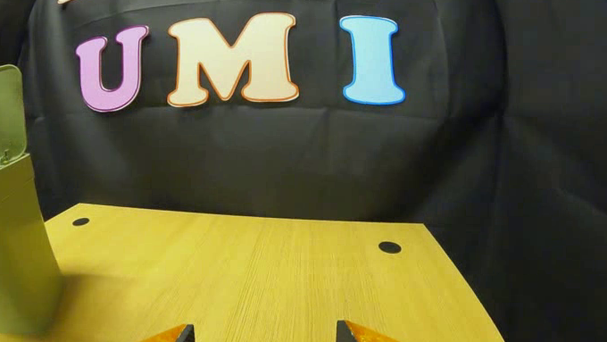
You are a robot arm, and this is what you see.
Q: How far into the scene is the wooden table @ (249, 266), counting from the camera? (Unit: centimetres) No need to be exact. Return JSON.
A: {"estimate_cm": 48}
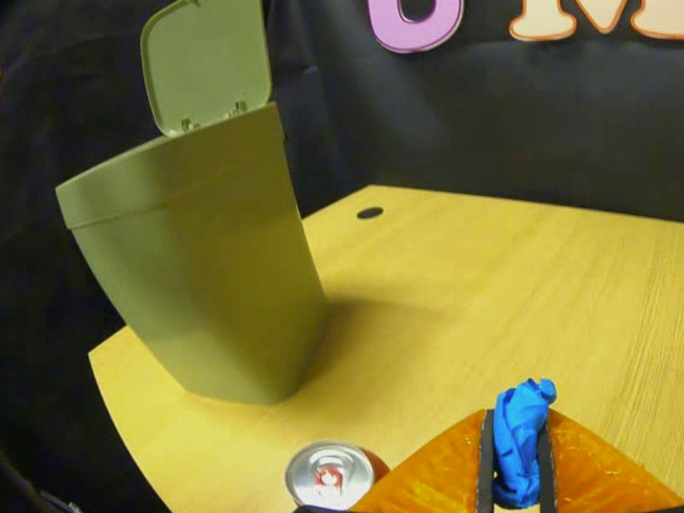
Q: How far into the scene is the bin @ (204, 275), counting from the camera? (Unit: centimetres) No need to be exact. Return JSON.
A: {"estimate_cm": 27}
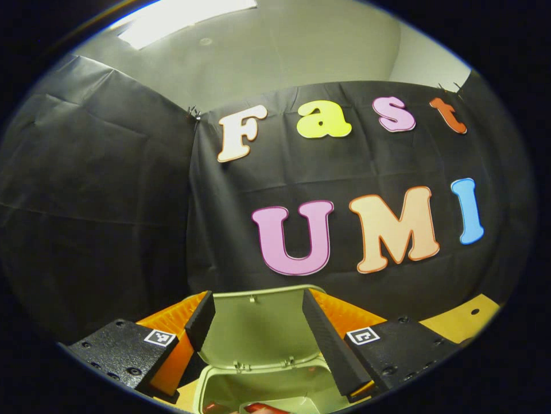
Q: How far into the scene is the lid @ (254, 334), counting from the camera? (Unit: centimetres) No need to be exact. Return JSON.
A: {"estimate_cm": 18}
